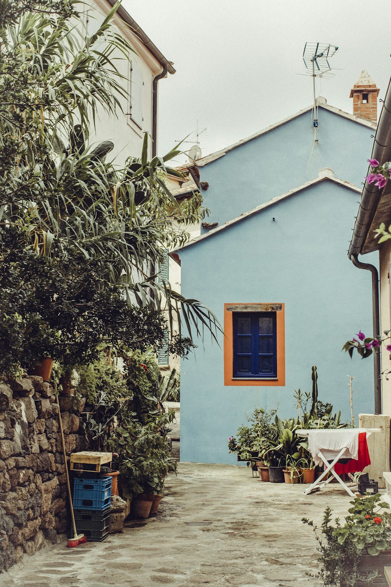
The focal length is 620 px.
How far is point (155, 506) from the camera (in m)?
7.270
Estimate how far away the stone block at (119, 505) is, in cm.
647.3
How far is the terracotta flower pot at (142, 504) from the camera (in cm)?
706.6
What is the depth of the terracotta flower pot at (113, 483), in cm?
661.3
